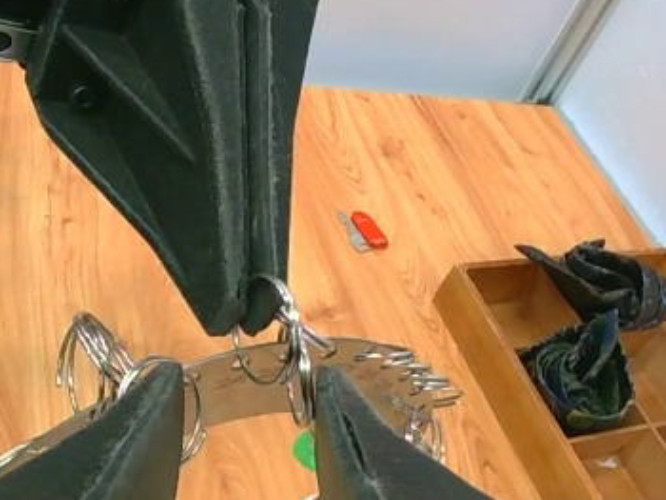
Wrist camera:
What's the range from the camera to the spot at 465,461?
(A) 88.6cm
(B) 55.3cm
B
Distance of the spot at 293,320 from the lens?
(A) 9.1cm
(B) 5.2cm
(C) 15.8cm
C
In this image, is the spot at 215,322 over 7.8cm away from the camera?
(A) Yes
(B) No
A
